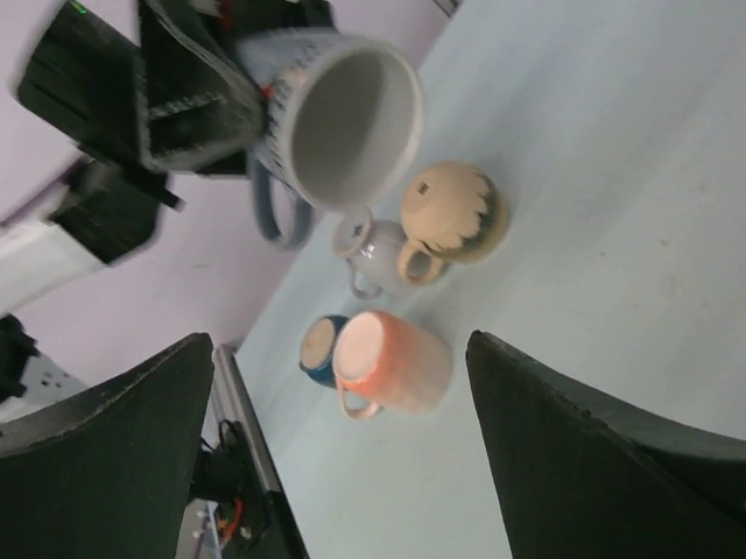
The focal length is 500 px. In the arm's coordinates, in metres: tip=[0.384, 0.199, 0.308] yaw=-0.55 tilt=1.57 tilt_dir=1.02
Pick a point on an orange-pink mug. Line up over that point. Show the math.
Orange-pink mug: pixel (391, 361)
Spot straight below the gripper: (695, 517)
Offset right in the image ~ -0.170 m
Offset up in the image ~ 0.153 m
Image right, in the arm's axes = (cos(yaw), sin(yaw)) = (cos(-0.55), sin(-0.55)) = (0.853, -0.523)
Image up, in the arm's axes = (-sin(yaw), cos(yaw)) = (0.523, 0.853)
Move = offset right * image right + offset up * image up = -0.170 * (0.853, -0.523) + 0.153 * (0.523, 0.853) = (-0.065, 0.219) m
Goal = tip + move = (0.384, 0.199) + (-0.065, 0.219) = (0.319, 0.418) m
Distance to move = sqrt((-0.065)**2 + 0.219**2) = 0.228 m
Already lined up (within 0.02 m)? 0.228 >= 0.02, so no
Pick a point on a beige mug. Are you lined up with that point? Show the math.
Beige mug: pixel (452, 206)
Spot straight below the gripper: (695, 517)
Offset right in the image ~ -0.075 m
Offset up in the image ~ 0.280 m
Image right, in the arm's axes = (cos(yaw), sin(yaw)) = (cos(-0.55), sin(-0.55)) = (0.853, -0.523)
Image up, in the arm's axes = (-sin(yaw), cos(yaw)) = (0.523, 0.853)
Move = offset right * image right + offset up * image up = -0.075 * (0.853, -0.523) + 0.280 * (0.523, 0.853) = (0.082, 0.278) m
Goal = tip + move = (0.384, 0.199) + (0.082, 0.278) = (0.466, 0.477) m
Distance to move = sqrt(0.082**2 + 0.278**2) = 0.290 m
Lined up (within 0.02 m)? 0.290 >= 0.02, so no
